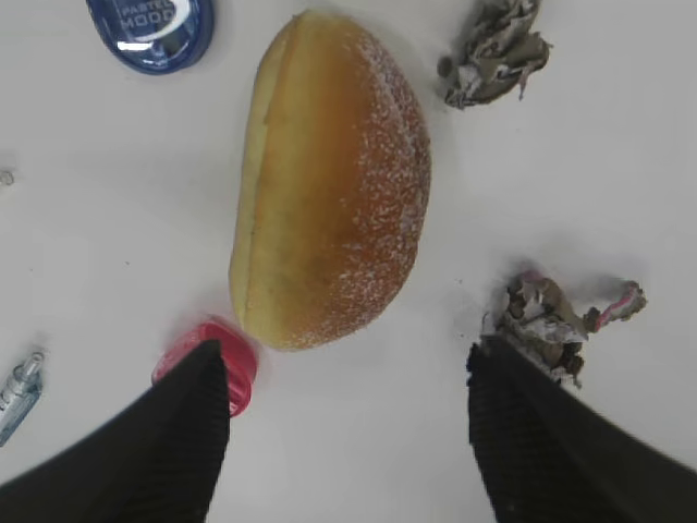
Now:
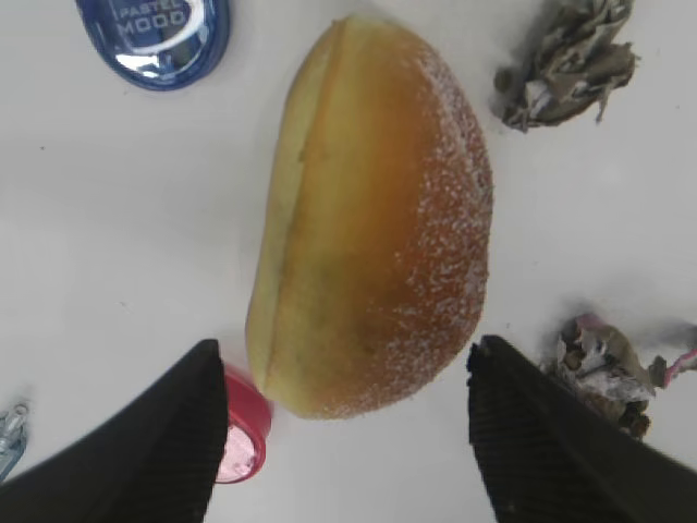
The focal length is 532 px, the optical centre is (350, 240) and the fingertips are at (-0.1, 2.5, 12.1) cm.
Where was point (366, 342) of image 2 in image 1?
[323, 274]
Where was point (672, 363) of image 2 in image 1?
[603, 311]
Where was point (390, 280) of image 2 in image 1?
[338, 220]
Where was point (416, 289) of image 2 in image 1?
[361, 227]
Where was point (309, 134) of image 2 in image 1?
[271, 102]
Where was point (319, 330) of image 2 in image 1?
[285, 265]
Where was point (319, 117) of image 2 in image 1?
[279, 88]
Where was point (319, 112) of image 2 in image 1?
[279, 85]
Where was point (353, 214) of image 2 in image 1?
[307, 166]
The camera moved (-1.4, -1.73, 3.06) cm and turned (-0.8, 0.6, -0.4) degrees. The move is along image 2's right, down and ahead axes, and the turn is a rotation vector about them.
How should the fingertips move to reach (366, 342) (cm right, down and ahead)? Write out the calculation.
Same point in image 1: (323, 274)
Lens distortion: small
Corrected for the turn = (323, 274) rotated by (0.8, -0.6, 0.4) degrees = (317, 266)
Parallax in y = 266 - 342 = -76 px
Pixels from centre = 266 - 240 = 26 px
Depth = (focal length · move down - pixels from centre · move ahead) / parallax = (532 · (-1.73) - 26 · 3.06) / (-76) = (-920.36 - 79.56) / (-76) = -999.92 / (-76) = 13.2 cm
Right of the camera = (x - centre x) · depth / focal length = (366 - 350) · 13.2 / 532 = 0.4 cm
Down from the camera = (y - centre y) · depth / focal length = (342 - 240) · 13.2 / 532 = 2.5 cm
Offset = (right, down, depth) - fingertips = (0.4, 2.5, 13.2) - (-0.1, 2.5, 12.1) = (0.5, 0.0, 1.1) cm
Is that point where the fingertips would close? maybe
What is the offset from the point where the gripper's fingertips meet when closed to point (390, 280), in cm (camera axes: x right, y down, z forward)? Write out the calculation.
Same point in image 1: (338, 220)
Lens distortion: small
Corrected for the turn = (338, 220) rotated by (0.8, -0.6, 0.4) degrees = (333, 212)
Parallax in y = 212 - 280 = -68 px
Pixels from centre = 212 - 240 = -28 px
Depth = (focal length · move down - pixels from centre · move ahead) / parallax = (532 · (-1.73) - (-28) · 3.06) / (-68) = (-920.36 - (-85.68)) / (-68) = -834.68 / (-68) = 12.3 cm
Right of the camera = (x - centre x) · depth / focal length = (390 - 350) · 12.3 / 532 = 0.9 cm
Down from the camera = (y - centre y) · depth / focal length = (280 - 240) · 12.3 / 532 = 0.9 cm
Offset = (right, down, depth) - fingertips = (0.9, 0.9, 12.3) - (-0.1, 2.5, 12.1) = (1.0, -1.6, 0.2) cm
Is that point where the fingertips would close? maybe
